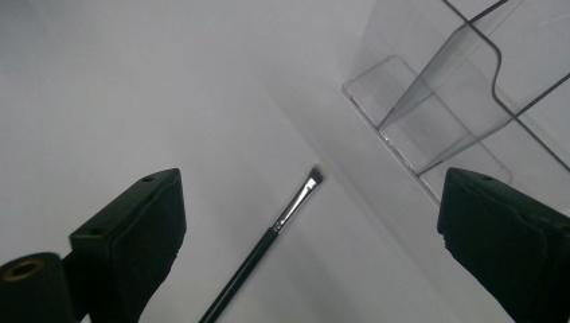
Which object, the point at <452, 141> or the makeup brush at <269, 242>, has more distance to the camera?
The makeup brush at <269, 242> is farther.
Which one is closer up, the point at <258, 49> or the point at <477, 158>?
the point at <477, 158>
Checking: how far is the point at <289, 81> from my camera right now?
The camera is 0.22 m from the point at <289, 81>.
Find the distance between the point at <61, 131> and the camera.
That's 0.20 m.
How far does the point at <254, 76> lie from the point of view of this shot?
Approximately 0.22 m.
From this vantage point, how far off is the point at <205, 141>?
It's 0.20 m away.
